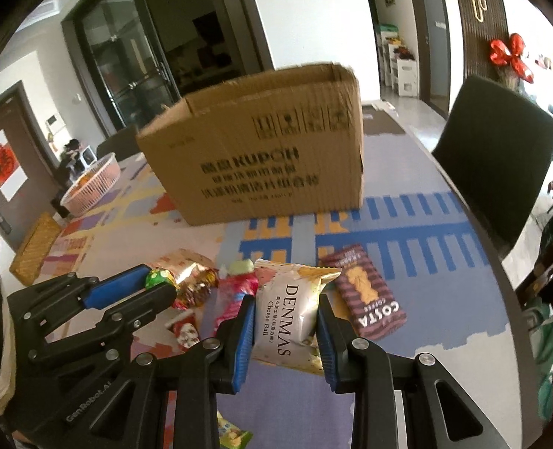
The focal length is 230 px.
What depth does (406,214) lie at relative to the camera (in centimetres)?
23.2

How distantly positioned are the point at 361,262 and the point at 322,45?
4.226 ft

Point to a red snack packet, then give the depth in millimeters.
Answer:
(234, 299), 176 millimeters

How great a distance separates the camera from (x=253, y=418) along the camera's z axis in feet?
0.42

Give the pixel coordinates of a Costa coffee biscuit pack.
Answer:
[363,292]

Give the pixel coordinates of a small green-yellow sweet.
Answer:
(234, 438)

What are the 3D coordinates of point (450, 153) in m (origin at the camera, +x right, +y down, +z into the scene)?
(0.536, -0.234, 0.533)

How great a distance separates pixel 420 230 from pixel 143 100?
1973 mm

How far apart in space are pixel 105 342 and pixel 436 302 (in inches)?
9.37

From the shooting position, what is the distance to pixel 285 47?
989 millimetres

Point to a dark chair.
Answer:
(496, 163)

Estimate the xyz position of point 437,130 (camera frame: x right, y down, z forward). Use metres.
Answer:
(1.624, -0.997, 1.762)

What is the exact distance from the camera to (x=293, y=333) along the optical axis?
0.298 feet

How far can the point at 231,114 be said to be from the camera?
0.587ft

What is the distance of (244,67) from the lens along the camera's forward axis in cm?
127.6

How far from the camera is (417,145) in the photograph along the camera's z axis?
32.7cm

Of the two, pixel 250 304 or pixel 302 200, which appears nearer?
pixel 250 304

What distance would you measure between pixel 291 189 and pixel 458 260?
19.4 cm

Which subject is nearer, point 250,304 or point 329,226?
point 250,304

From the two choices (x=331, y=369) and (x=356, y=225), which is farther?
(x=356, y=225)

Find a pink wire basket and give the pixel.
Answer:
(93, 183)

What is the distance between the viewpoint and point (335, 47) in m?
0.95

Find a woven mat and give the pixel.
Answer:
(34,247)
